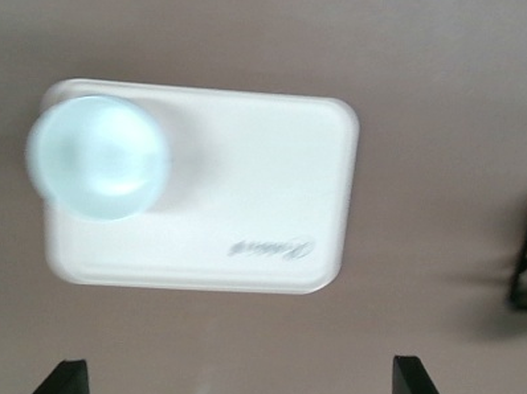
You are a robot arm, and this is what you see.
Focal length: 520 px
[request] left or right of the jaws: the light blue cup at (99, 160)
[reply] Left.
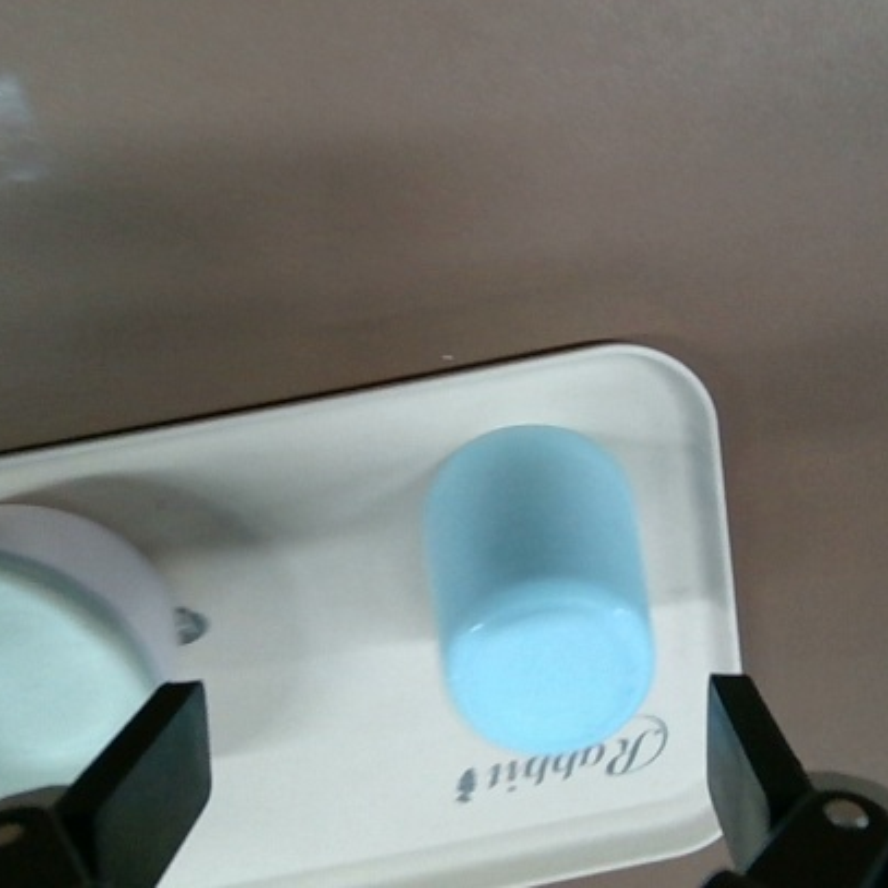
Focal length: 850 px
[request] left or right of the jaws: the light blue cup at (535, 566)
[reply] Right.
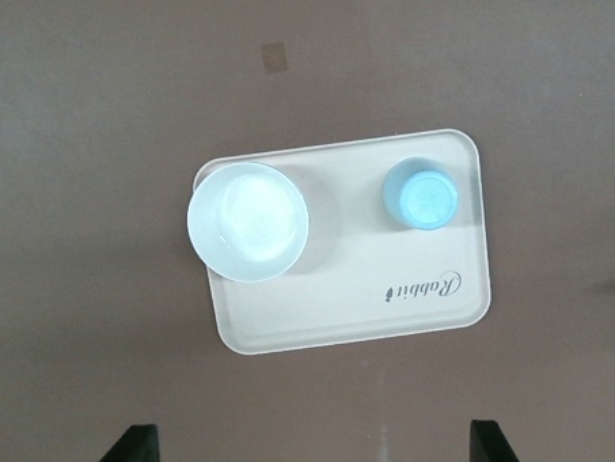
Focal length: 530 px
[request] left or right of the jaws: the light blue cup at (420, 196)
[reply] Right.
